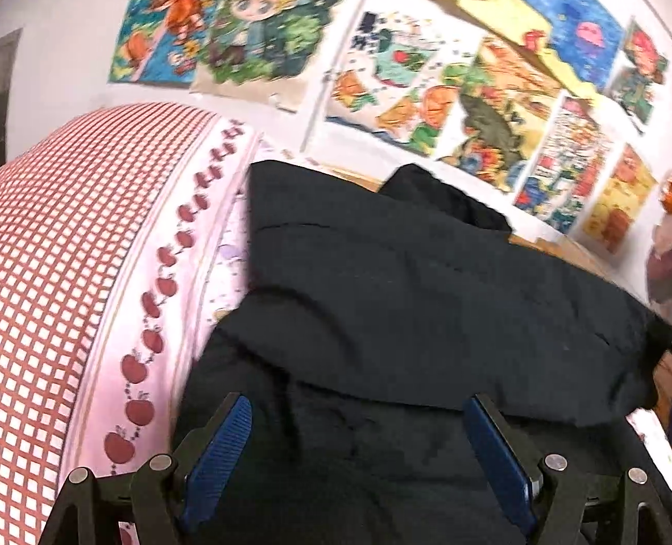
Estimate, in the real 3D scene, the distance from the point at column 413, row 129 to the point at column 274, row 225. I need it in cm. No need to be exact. 52 cm
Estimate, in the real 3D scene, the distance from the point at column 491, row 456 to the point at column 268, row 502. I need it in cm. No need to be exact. 11 cm
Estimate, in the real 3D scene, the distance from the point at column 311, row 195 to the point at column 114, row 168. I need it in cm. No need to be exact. 19 cm
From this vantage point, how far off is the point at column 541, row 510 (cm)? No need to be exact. 5 cm
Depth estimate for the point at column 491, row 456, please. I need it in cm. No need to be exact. 7 cm
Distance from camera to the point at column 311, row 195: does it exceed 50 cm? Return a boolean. false
